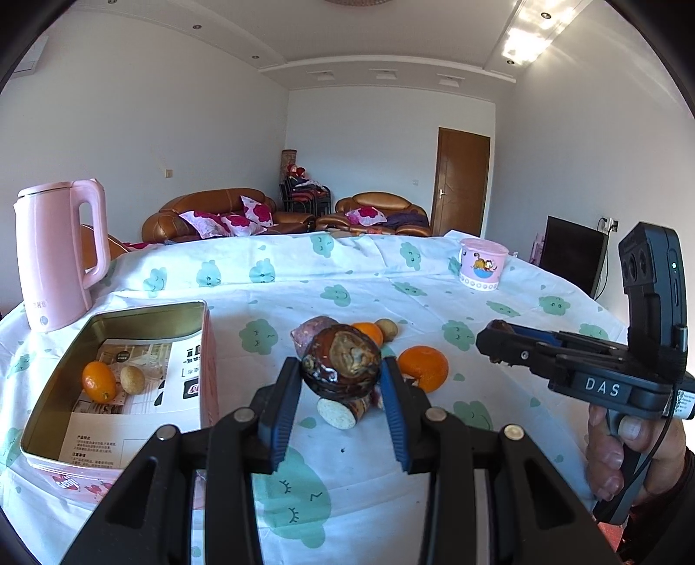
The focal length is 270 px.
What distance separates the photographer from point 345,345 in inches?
4.46

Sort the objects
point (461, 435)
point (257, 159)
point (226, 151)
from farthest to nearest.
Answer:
point (257, 159) → point (226, 151) → point (461, 435)

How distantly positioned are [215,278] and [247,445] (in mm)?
393

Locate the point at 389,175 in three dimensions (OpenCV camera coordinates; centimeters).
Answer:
(80.0, -195.3, 390.9)

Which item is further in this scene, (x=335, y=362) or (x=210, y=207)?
(x=210, y=207)

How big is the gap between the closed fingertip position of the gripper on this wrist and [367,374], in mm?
24

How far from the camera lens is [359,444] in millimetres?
168

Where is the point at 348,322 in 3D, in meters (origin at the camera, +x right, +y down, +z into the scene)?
(0.010, 0.031, 0.328)

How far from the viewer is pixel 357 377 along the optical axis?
4.25 inches

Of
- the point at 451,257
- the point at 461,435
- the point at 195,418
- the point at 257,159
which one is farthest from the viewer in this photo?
the point at 257,159

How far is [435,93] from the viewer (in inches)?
126.12

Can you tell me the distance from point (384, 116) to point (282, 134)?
176.5 centimetres

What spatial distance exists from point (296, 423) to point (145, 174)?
8.905 feet

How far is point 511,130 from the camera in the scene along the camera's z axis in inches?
104.83

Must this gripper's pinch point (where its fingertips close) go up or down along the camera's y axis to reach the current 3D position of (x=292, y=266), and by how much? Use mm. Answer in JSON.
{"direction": "up", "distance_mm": 88}

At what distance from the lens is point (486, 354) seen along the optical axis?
159 mm

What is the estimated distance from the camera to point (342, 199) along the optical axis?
3.922 m

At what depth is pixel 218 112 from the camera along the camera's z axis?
2.435 meters

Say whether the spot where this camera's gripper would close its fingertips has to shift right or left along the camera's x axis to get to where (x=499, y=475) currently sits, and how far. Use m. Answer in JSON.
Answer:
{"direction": "right", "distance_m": 0.045}

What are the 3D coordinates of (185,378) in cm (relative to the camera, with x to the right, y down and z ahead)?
(-14.1, 7.4, 20.5)

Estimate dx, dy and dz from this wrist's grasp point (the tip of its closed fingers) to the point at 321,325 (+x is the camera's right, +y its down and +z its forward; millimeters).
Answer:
(-16, -10, 100)

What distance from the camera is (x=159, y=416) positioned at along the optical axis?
161 millimetres

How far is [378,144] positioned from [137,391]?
449.0cm

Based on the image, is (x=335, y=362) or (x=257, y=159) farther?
(x=257, y=159)

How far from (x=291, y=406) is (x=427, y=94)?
15.868 feet

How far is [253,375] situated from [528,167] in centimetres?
368.9

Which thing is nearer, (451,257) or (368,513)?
(368,513)
